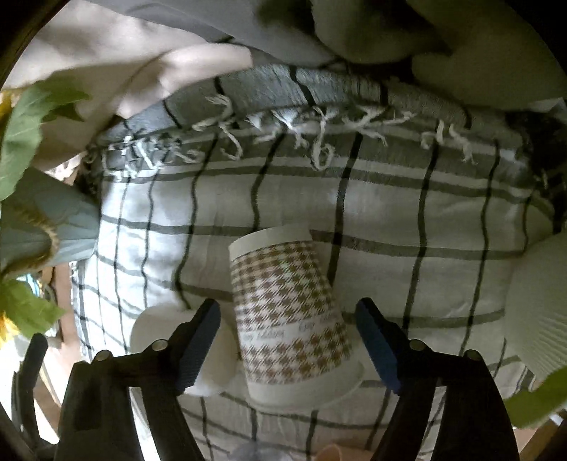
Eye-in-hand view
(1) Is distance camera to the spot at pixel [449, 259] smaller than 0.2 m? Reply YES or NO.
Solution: YES
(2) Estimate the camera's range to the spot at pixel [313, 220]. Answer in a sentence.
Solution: Looking through the camera, the spot at pixel [313, 220] is about 0.155 m away.
